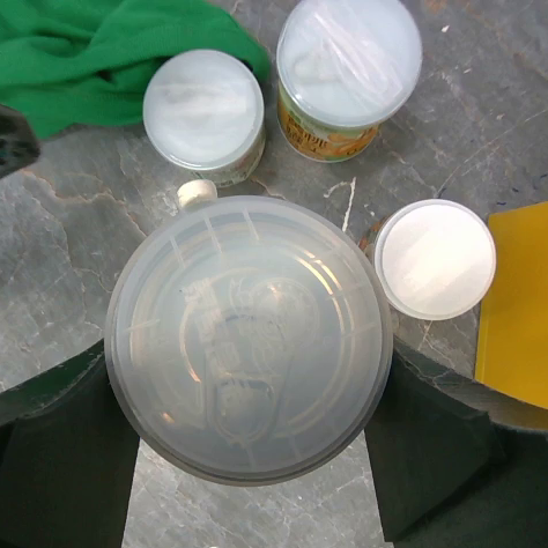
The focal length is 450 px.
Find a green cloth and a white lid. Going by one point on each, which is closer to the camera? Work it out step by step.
Green cloth: pixel (66, 63), depth ≈ 27.6 cm
White lid: pixel (348, 57), depth ≈ 23.3 cm
Compare the depths: 23.3 < 27.6
Answer: white lid
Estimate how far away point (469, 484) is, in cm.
6.6
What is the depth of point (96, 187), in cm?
32.3
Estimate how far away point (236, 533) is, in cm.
32.4
